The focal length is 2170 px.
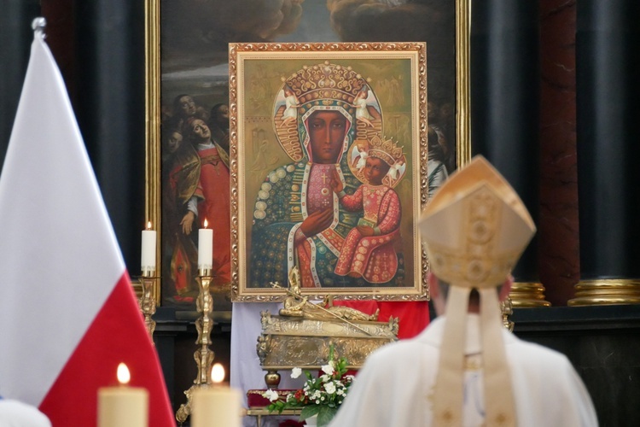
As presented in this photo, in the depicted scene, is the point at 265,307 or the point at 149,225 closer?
the point at 149,225

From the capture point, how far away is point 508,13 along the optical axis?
1689 cm

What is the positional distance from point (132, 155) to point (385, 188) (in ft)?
6.95

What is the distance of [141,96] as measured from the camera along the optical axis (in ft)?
56.5

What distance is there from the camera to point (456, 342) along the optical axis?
602cm

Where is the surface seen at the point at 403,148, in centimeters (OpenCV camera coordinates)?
(61, -48, 1600)

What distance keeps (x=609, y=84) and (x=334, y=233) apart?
2332mm

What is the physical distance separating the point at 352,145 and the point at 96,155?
2073 millimetres

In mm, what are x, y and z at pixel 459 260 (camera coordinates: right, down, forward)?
(395, 134, 6152)

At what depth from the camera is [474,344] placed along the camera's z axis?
6.12 metres

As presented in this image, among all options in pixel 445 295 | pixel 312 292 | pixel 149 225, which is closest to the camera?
pixel 445 295

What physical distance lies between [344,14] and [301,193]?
217cm

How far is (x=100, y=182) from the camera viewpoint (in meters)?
16.8

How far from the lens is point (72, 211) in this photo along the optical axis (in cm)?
688

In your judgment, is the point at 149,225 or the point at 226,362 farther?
the point at 226,362

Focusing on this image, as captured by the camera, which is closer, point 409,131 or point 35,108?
point 35,108

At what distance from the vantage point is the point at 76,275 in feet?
22.3

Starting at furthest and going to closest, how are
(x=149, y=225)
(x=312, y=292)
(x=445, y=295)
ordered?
(x=312, y=292) > (x=149, y=225) > (x=445, y=295)

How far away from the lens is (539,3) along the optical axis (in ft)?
58.9

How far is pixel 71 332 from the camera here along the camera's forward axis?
264 inches

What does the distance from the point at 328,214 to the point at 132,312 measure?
9516 mm

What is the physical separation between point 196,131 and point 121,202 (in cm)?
113

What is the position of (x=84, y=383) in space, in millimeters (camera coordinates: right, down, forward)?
(-721, 522, 6668)
